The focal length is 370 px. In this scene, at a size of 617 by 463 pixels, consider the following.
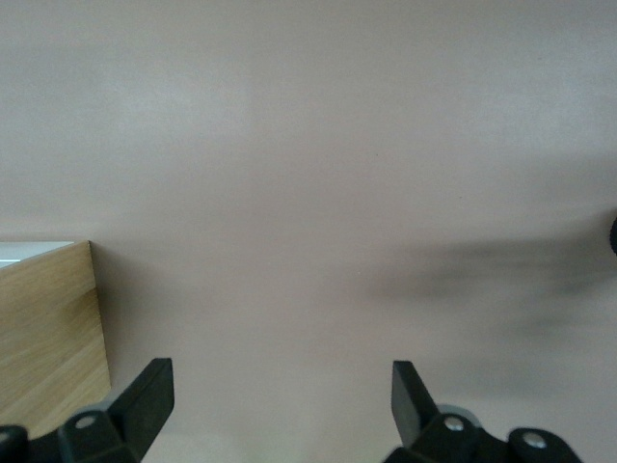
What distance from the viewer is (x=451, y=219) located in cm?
51.8

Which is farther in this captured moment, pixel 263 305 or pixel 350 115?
pixel 263 305

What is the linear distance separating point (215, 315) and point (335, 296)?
18.6cm

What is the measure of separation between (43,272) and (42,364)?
11.6 cm

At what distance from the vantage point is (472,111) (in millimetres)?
487

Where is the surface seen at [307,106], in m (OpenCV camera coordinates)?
(-0.005, -0.169, 0.499)

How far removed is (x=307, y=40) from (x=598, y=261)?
50.1 cm

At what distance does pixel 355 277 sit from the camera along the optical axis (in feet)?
1.788

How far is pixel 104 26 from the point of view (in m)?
0.493

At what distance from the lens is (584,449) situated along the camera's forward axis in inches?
22.87

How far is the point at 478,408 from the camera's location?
578mm

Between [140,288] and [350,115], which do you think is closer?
[350,115]

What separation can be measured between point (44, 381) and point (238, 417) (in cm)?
28.4

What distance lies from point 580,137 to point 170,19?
561 mm

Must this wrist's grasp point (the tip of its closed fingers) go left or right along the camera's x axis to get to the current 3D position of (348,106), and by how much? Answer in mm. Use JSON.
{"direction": "right", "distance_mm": 61}

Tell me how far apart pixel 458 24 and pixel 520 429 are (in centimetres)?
49.7

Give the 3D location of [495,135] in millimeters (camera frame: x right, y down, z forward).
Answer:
(244, -129, 492)

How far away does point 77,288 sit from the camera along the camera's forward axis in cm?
53.3

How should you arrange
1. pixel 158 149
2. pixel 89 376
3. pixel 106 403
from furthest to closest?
pixel 106 403 > pixel 89 376 > pixel 158 149

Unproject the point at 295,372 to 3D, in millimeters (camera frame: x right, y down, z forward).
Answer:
(-24, 220, 585)

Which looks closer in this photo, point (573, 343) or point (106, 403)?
point (573, 343)

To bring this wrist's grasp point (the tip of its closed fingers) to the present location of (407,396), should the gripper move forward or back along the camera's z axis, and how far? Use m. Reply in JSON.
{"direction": "back", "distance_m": 0.036}

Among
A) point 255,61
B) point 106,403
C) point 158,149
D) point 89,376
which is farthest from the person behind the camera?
point 106,403

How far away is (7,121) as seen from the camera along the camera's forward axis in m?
0.529

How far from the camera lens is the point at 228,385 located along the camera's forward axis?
1.960 feet

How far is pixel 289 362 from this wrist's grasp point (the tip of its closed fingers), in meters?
0.442

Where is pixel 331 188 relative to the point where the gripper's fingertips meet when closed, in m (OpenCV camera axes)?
(0.039, -0.122, 0.356)
